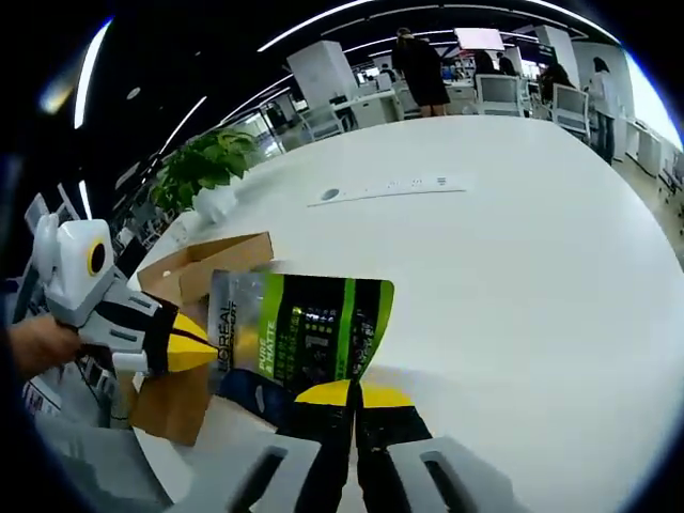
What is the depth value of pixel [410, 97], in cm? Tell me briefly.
Relative to the camera, pixel [410, 97] sits at a depth of 207.4 centimetres.
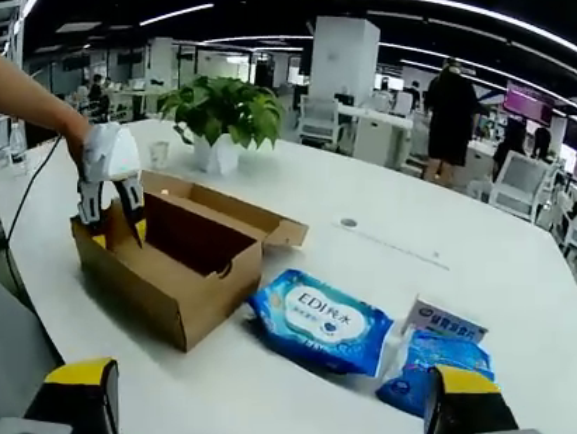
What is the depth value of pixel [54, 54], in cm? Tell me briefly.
Relative to the camera, pixel [54, 54] sits at a depth of 397.9 centimetres.
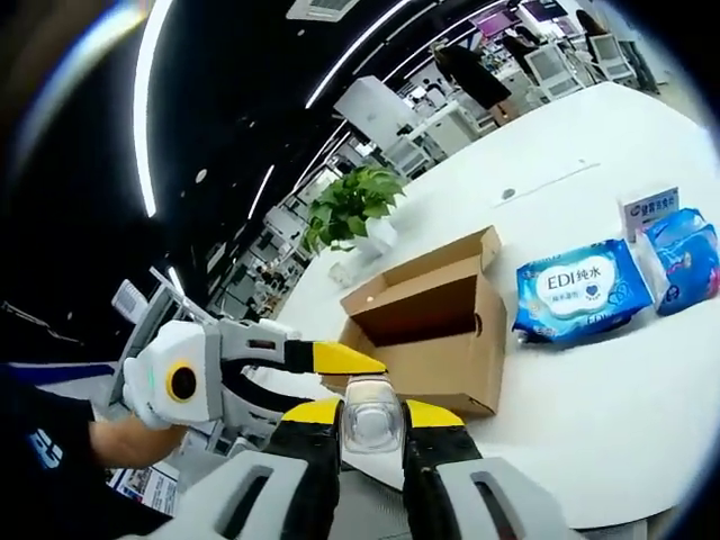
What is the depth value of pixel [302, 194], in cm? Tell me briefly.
Relative to the camera, pixel [302, 194] sits at a depth of 547.4 centimetres.
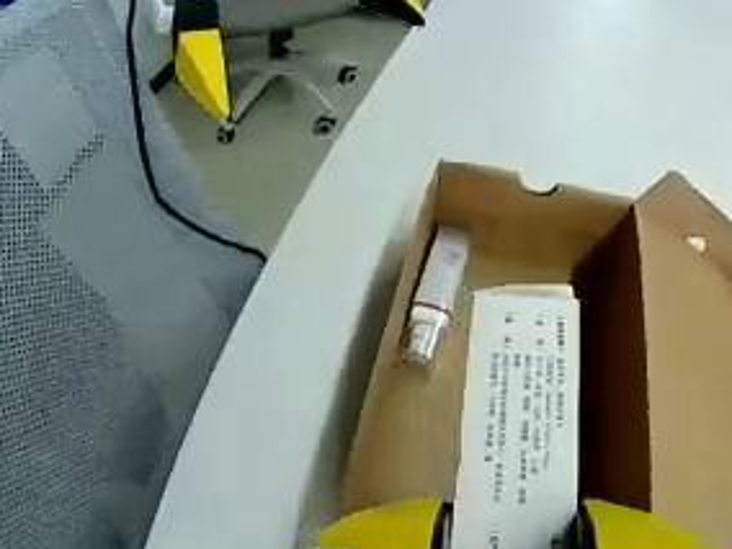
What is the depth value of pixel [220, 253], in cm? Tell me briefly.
Relative to the camera, pixel [220, 253] sits at a depth of 42.1 centimetres.
